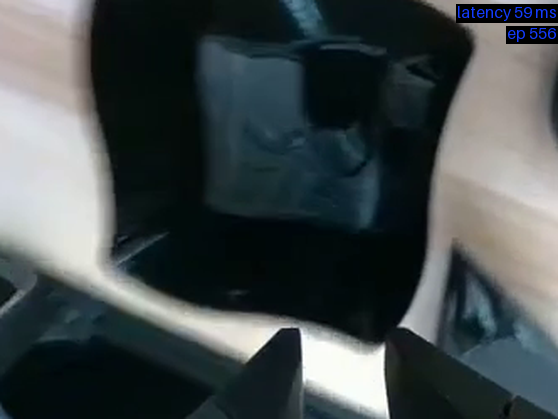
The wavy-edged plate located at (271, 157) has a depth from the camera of 6.5 inches.
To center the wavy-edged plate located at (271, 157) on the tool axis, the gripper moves 0.8 inches to the left and 1.1 inches up.
